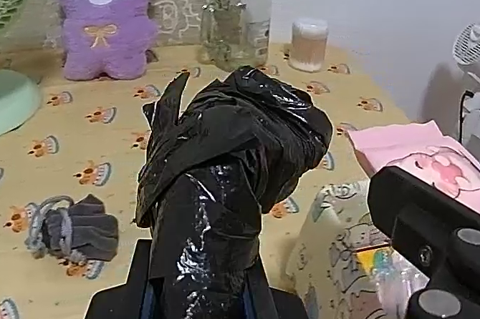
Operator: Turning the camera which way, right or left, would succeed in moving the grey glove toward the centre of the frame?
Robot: left
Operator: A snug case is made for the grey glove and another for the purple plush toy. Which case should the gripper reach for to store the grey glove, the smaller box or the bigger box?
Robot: the smaller box
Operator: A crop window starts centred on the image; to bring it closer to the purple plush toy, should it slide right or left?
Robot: left
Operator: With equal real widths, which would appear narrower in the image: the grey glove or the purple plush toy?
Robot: the purple plush toy
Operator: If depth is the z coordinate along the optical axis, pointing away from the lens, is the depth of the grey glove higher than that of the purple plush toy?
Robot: no
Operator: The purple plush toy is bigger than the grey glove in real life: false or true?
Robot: true
